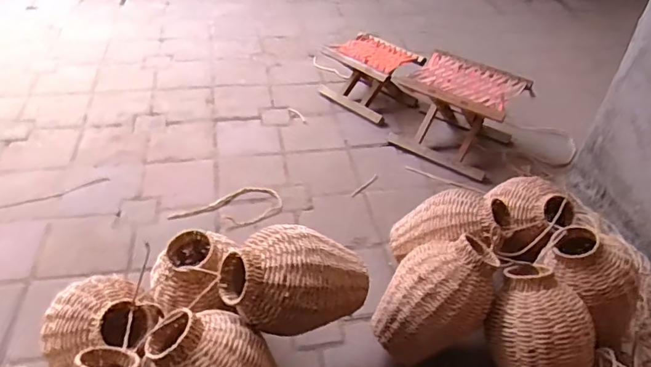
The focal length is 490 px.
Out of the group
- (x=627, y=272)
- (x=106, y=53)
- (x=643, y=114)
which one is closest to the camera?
(x=627, y=272)

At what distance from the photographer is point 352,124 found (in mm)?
1670

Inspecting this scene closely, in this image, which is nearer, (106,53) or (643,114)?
(643,114)

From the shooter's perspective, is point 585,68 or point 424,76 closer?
point 424,76

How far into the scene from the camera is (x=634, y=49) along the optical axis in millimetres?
1236

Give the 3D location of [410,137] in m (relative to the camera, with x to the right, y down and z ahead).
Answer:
(0.280, -0.154, 1.612)

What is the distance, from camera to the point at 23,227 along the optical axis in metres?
1.216

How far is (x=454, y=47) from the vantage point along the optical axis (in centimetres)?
227.2

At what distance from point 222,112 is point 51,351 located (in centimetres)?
105.6

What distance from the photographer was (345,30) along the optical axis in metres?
2.283

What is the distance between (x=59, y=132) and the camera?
1.530 m

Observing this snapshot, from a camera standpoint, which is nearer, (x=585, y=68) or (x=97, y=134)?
(x=97, y=134)

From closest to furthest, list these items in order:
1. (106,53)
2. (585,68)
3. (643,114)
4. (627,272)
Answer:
1. (627,272)
2. (643,114)
3. (106,53)
4. (585,68)

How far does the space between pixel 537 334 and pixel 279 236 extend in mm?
466

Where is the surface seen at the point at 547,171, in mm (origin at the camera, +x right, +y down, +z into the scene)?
(723, -39, 1585)

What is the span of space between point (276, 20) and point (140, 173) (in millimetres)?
1244

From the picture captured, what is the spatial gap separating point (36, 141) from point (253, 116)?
2.194ft

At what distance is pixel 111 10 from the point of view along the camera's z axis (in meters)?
2.361

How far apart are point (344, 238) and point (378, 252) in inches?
3.75

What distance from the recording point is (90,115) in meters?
1.619

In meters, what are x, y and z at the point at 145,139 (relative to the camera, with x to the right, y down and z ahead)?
(-0.568, -0.139, 1.541)

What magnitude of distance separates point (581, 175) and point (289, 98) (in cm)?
99.9

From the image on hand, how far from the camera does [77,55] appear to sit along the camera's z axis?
1.919m
